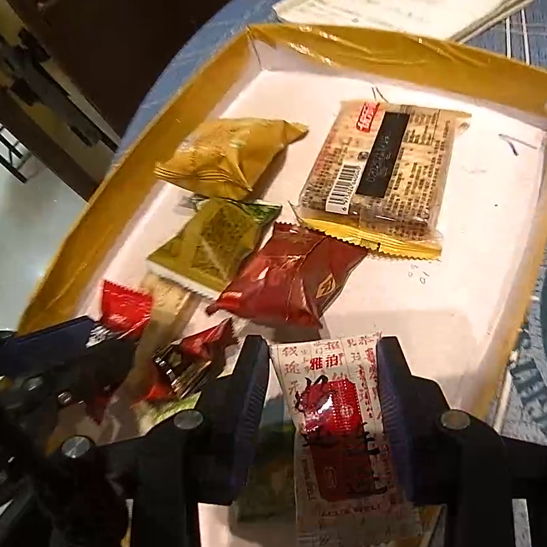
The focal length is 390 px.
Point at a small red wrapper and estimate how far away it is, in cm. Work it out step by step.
Location: (299, 271)
Edges: (249, 258), (326, 306)
Size in pixels = sqrt((326 - 249)^2 + (306 - 258)^2) = 91 px
Physical size: about 3.8 cm
Distance = focal length * physical size / size in pixels = 390 * 3.8 / 91 = 16.3 cm
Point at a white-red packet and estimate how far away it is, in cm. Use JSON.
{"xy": [348, 495], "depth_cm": 9.7}
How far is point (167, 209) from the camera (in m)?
0.239
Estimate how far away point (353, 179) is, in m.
0.190
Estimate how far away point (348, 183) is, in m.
0.189
